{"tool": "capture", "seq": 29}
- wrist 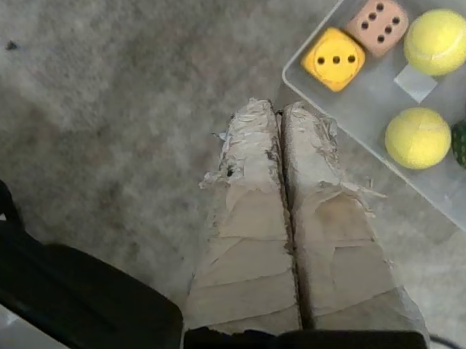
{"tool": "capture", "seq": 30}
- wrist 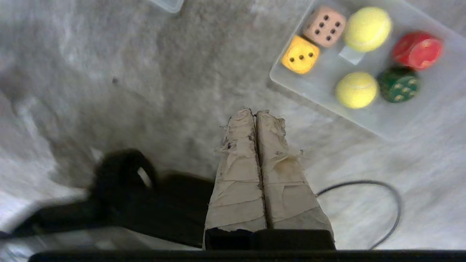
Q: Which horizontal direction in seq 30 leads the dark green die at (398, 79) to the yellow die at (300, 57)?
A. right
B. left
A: B
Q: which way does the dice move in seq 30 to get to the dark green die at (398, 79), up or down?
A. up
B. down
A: B
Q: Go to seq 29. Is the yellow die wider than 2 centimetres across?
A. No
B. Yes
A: B
